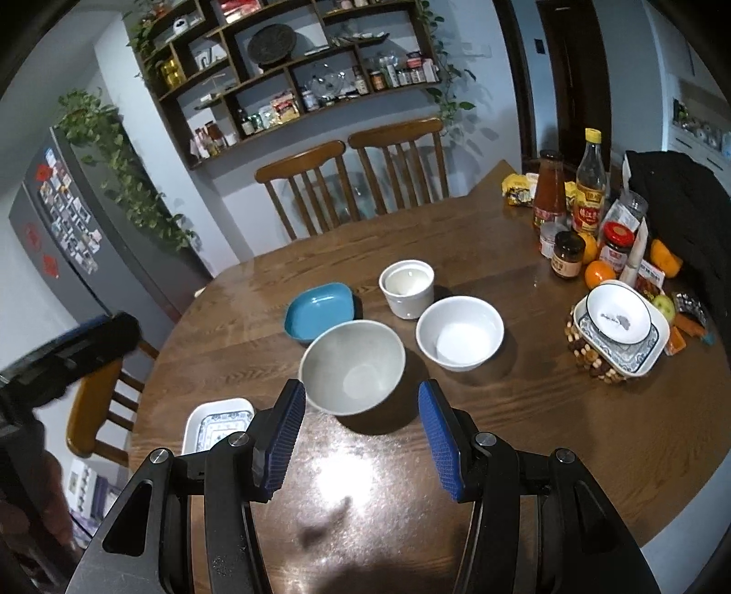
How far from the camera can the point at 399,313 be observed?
440mm

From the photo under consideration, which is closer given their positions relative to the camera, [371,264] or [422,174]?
[371,264]

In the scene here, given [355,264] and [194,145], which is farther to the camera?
[194,145]

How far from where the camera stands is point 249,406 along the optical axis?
38.3 centimetres

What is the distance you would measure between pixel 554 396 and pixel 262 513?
1.328 ft

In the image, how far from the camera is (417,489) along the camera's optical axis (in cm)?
26.8

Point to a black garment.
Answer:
(681, 215)

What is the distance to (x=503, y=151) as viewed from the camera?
126.5cm

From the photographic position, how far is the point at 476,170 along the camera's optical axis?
1356 millimetres

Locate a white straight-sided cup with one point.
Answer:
(407,288)

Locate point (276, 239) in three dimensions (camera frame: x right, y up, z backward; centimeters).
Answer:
(-52.1, 43.6, -159.4)

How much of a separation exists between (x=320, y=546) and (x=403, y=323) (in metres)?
0.345

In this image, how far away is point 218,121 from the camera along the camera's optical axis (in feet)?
3.430

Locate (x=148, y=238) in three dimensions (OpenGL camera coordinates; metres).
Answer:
(-1.058, 0.364, -1.060)

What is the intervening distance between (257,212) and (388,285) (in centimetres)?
130.8

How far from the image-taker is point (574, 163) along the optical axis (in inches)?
89.89

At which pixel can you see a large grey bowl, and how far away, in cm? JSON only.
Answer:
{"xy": [353, 366], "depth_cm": 39.9}

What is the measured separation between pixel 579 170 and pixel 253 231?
1.596 metres

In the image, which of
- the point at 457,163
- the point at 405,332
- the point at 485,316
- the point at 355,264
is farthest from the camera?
the point at 457,163

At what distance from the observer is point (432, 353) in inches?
14.39

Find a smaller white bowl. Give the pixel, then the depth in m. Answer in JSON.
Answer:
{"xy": [459, 333], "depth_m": 0.392}

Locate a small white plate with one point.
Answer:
[618,315]

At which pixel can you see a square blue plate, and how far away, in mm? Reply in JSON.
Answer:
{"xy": [320, 310], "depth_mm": 509}
